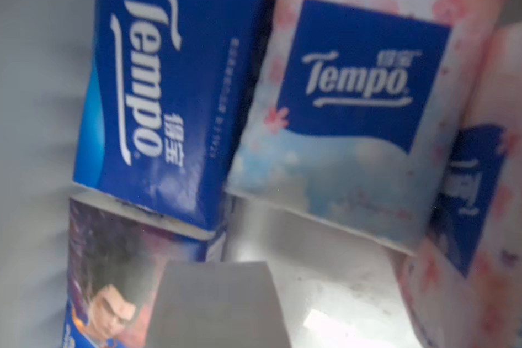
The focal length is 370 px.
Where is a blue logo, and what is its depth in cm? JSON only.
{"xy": [363, 64], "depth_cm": 8.9}
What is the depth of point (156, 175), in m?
0.111
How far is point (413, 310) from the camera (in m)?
0.103
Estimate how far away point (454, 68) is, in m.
0.083
